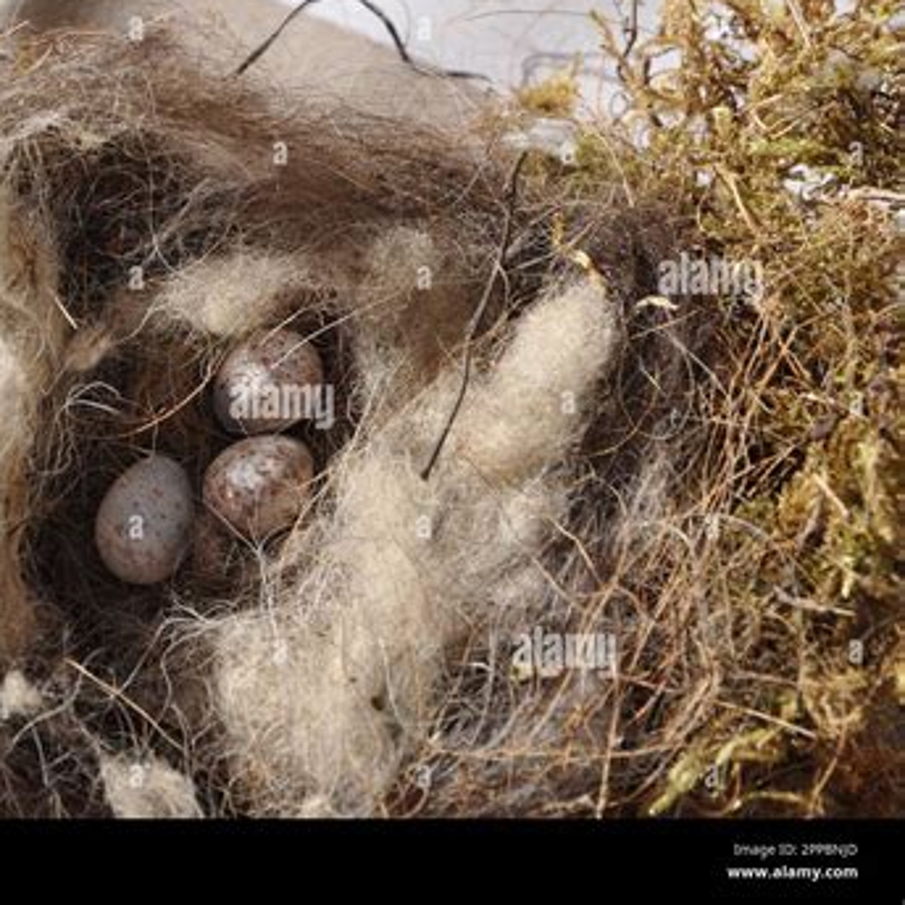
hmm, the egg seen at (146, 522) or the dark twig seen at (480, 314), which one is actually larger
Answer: The dark twig
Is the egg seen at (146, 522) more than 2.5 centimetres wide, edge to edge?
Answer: No
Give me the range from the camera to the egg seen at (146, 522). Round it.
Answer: 28 centimetres
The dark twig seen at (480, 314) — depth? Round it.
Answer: 28 centimetres
